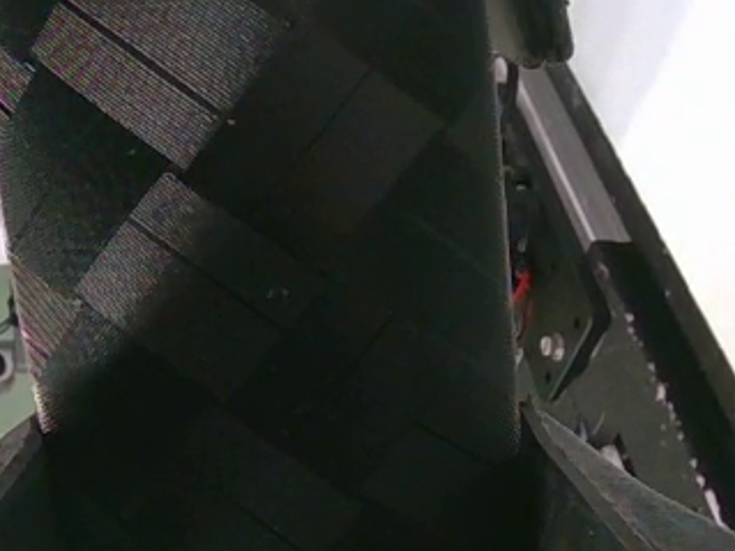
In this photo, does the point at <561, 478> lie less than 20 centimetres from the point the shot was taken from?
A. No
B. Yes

B.

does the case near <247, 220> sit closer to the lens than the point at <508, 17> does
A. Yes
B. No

A.

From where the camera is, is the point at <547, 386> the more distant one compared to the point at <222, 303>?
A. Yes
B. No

A.

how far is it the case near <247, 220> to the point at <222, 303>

1.0 centimetres

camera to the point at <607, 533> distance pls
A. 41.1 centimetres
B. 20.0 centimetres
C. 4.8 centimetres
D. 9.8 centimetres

D.

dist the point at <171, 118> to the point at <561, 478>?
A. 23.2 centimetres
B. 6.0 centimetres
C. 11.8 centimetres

B.

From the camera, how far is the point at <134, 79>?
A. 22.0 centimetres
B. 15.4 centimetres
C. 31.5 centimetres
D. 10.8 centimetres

D.

